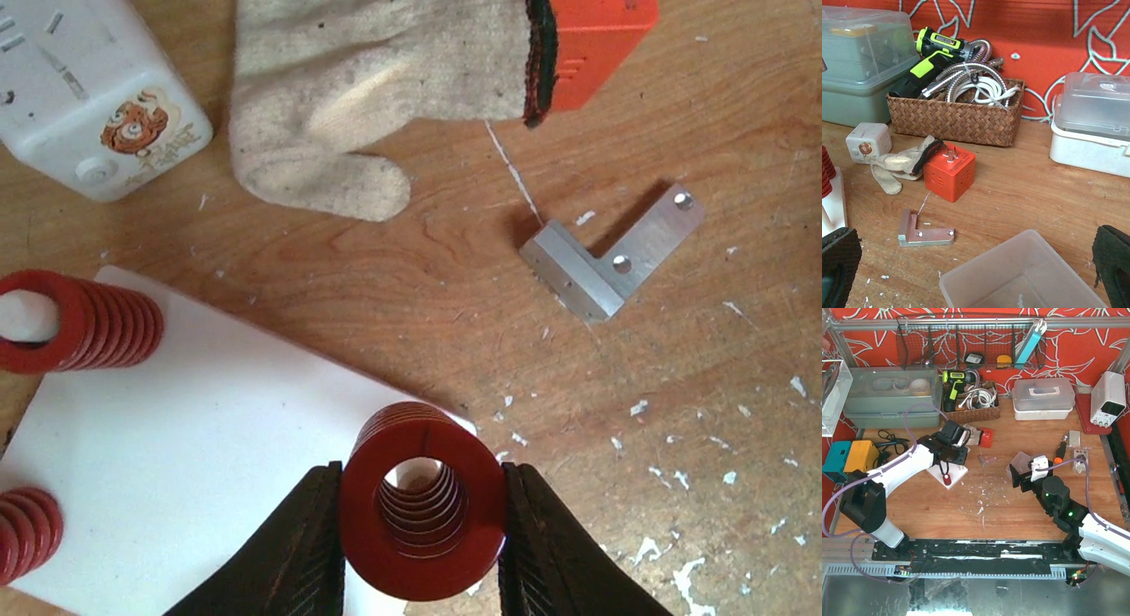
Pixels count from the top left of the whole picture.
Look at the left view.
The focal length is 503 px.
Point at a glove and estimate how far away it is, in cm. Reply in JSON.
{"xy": [373, 90], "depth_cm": 17.0}
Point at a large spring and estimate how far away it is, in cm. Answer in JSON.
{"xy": [422, 434], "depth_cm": 8.7}
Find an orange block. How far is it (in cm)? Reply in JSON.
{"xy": [591, 45], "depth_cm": 17.4}
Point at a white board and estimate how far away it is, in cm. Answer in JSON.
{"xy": [219, 437], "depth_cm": 18.9}
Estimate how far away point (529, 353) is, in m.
0.213
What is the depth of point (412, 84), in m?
0.171
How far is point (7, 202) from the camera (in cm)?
20.7
